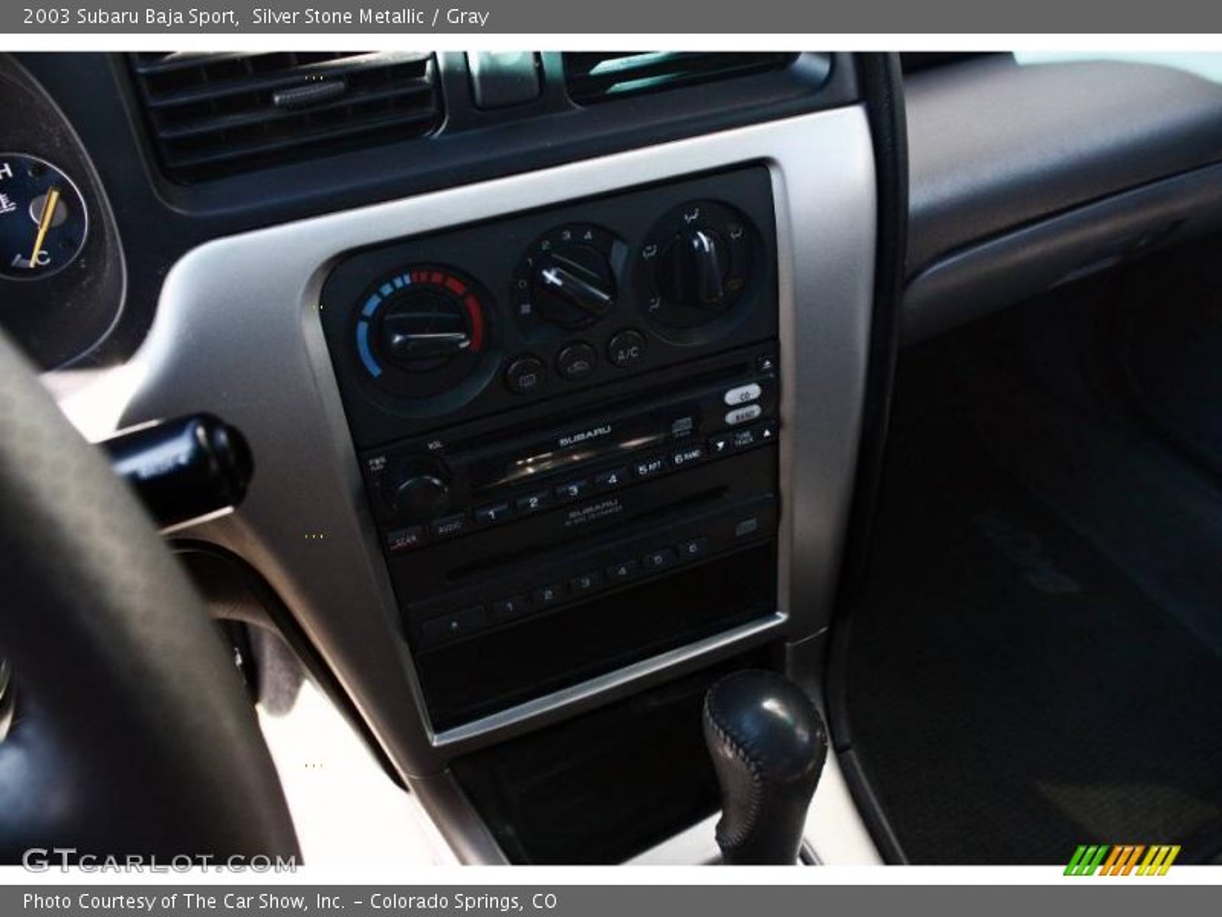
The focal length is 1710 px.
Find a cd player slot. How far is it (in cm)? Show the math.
Pixel: (590, 538)
Edges: (446, 578), (727, 492)
Size in pixels = sqrt((727 - 446)^2 + (578 - 492)^2) = 294 px
Physical size ≈ 14.3 cm
Depth = focal length * physical size / size in pixels = 1710 * 14.3 / 294 = 83.2 cm
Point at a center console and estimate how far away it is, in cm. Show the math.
Pixel: (568, 431)
Edges: (481, 716), (646, 188)
Size in pixels = sqrt((646 - 481)^2 + (716 - 188)^2) = 553 px
Physical size ≈ 25.1 cm
Depth = focal length * physical size / size in pixels = 1710 * 25.1 / 553 = 77.6 cm
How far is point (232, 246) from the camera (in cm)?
68.0
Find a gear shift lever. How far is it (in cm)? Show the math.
Pixel: (762, 764)
Edges: (761, 671), (766, 864)
Size in pixels = sqrt((766 - 761)^2 + (864 - 671)^2) = 193 px
Physical size ≈ 8.3 cm
Depth = focal length * physical size / size in pixels = 1710 * 8.3 / 193 = 73.5 cm
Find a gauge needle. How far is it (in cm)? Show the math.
Pixel: (45, 223)
Edges: (31, 266), (55, 188)
Size in pixels = sqrt((55 - 31)^2 + (266 - 188)^2) = 82 px
Physical size ≈ 3.2 cm
Depth = focal length * physical size / size in pixels = 1710 * 3.2 / 82 = 66.7 cm
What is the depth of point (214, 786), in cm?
55.5
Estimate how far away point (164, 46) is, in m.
0.653
